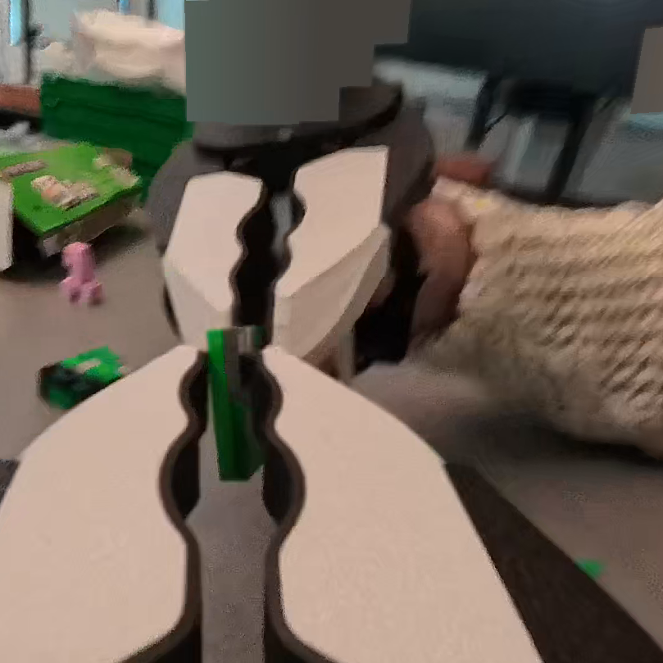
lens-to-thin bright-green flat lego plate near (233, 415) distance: 13.4 centimetres
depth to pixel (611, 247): 35.1 centimetres
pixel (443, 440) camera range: 37.7 centimetres
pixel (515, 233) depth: 33.3 centimetres
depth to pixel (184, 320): 17.4 centimetres
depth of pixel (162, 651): 6.4 centimetres
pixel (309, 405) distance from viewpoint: 10.8 centimetres
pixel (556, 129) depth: 390.4 centimetres
